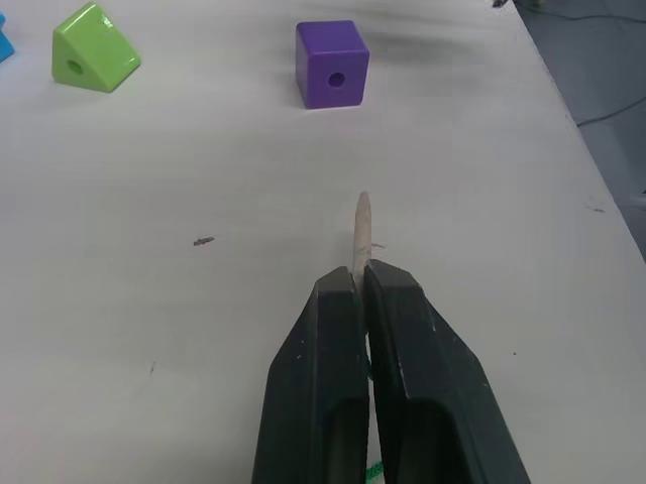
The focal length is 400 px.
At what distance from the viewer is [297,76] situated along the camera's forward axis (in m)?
0.202

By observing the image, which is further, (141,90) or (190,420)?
(141,90)

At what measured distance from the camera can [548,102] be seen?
20.7cm

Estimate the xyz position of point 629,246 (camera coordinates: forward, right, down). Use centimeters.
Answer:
(15.0, 11.8, 0.3)

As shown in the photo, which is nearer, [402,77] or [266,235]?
[266,235]

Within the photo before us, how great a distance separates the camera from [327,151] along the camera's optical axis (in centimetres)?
18.0

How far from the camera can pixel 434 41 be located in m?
0.249

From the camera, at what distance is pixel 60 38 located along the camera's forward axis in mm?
173

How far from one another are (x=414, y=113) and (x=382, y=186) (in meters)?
0.058

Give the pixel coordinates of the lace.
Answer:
(363, 234)

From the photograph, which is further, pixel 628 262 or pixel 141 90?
pixel 141 90

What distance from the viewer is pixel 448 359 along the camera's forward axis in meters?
0.065

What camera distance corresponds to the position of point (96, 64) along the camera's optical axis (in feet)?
0.607

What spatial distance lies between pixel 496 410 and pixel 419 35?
0.251 metres

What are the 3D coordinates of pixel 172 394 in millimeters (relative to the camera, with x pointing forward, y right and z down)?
(112, -43, 44)

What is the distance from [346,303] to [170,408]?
68 millimetres

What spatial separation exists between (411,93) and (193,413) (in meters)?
0.183

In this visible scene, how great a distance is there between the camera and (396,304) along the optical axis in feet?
0.240
